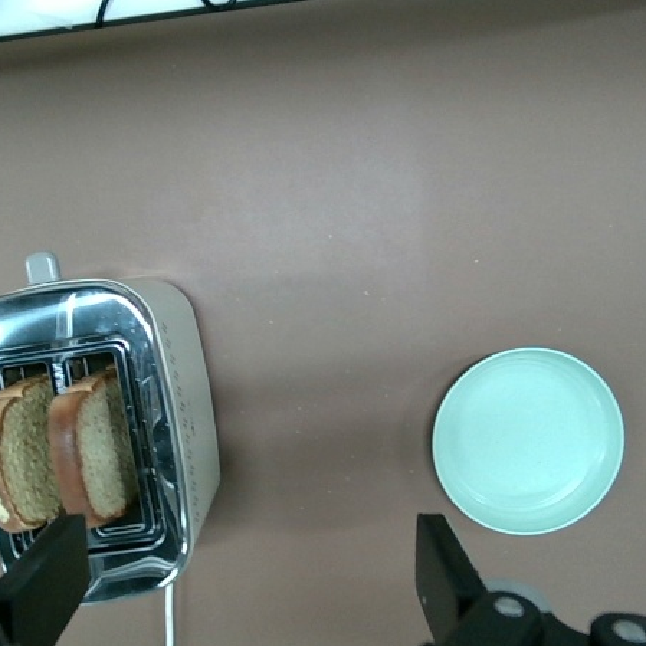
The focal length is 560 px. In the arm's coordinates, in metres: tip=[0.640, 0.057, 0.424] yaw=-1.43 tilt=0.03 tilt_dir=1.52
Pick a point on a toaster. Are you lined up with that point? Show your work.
Toaster: pixel (62, 328)
Where the gripper would land: (293, 339)
Gap right in the picture ≈ -0.166 m
Gap up in the picture ≈ 0.034 m
Picture right, in the arm's axes = (cos(yaw), sin(yaw)) = (cos(-1.43), sin(-1.43)) = (0.140, -0.990)
Picture up, in the arm's axes = (-sin(yaw), cos(yaw)) = (0.990, 0.140)
Move = gap right · picture right + gap up · picture up = -0.166 · (0.140, -0.990) + 0.034 · (0.990, 0.140) = (0.010, 0.169) m
New position = tip + move = (0.640, 0.057) + (0.010, 0.169) = (0.650, 0.226) m
Length of the move = √(0.010² + 0.169²) = 0.169 m
Lined up (within 0.02 m)? 0.169 ≥ 0.02, so no
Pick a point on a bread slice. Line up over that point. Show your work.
Bread slice: pixel (12, 422)
Where the gripper would land: (293, 339)
Gap right in the picture ≈ -0.195 m
Gap up in the picture ≈ -0.030 m
Picture right, in the arm's axes = (cos(yaw), sin(yaw)) = (cos(-1.43), sin(-1.43)) = (0.140, -0.990)
Picture up, in the arm's axes = (-sin(yaw), cos(yaw)) = (0.990, 0.140)
Move = gap right · picture right + gap up · picture up = -0.195 · (0.140, -0.990) + (-0.030) · (0.990, 0.140) = (-0.057, 0.189) m
New position = tip + move = (0.640, 0.057) + (-0.057, 0.189) = (0.583, 0.246) m
Length of the move = √((-0.057)² + 0.189²) = 0.197 m
Lined up already (within 0.02 m)? 0.197 ≥ 0.02, so no
